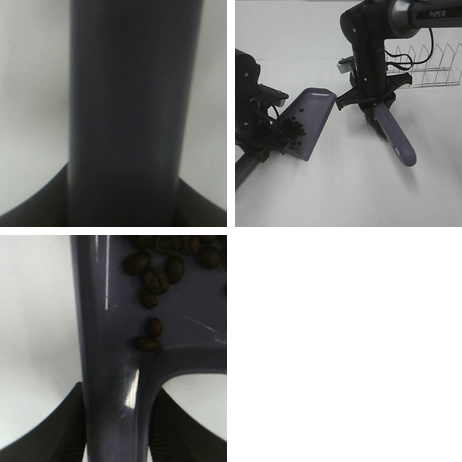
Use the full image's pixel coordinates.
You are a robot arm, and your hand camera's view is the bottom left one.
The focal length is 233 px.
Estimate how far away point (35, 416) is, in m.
0.14
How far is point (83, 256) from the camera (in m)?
0.11
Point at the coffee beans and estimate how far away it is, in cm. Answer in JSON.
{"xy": [174, 265], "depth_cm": 10.6}
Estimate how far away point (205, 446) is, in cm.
6.7
